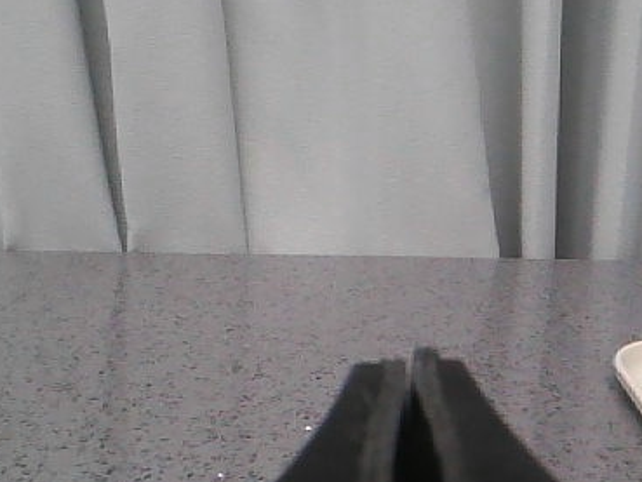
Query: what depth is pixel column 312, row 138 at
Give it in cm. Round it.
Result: 63 cm.
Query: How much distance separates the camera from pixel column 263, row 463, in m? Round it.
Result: 0.35 m.
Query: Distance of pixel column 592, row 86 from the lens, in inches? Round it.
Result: 25 in.
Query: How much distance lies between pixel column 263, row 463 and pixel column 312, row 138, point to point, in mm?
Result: 326 mm.
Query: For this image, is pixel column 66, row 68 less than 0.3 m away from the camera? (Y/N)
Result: N.
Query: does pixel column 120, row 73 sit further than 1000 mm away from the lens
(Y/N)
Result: N.
